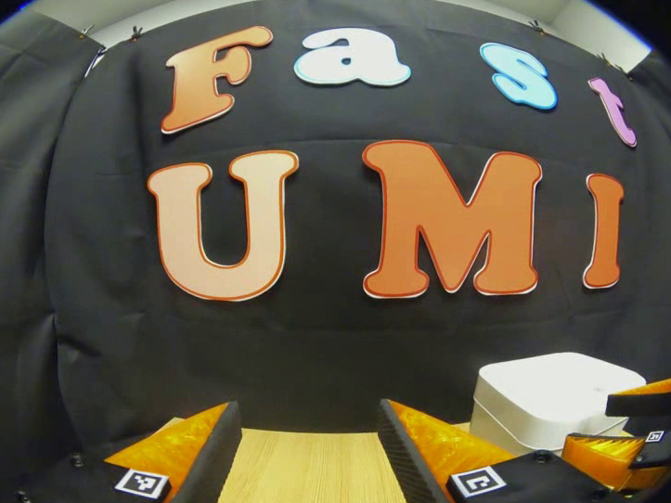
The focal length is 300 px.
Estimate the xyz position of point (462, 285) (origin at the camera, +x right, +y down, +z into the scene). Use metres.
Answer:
(0.236, 0.066, 0.511)

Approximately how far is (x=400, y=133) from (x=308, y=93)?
198mm

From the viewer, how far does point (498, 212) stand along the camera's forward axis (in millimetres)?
491

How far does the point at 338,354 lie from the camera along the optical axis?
20.16 inches

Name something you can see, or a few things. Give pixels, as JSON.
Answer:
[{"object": "bin", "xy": [551, 393]}]

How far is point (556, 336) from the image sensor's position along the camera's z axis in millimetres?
514

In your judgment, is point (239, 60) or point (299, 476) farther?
point (239, 60)

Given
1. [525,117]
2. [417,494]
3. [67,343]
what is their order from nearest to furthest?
1. [417,494]
2. [67,343]
3. [525,117]

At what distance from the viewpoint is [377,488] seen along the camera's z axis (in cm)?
37.4

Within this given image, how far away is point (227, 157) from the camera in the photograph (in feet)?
1.614

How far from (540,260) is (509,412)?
0.375 meters

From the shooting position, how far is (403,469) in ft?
0.277

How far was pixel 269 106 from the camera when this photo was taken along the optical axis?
1.656ft

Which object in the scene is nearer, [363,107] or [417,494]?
[417,494]

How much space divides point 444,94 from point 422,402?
715 mm

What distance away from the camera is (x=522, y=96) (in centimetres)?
49.3

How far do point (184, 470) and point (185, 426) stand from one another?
3.5cm

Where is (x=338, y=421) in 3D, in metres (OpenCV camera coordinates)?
(0.014, 0.405, 0.532)
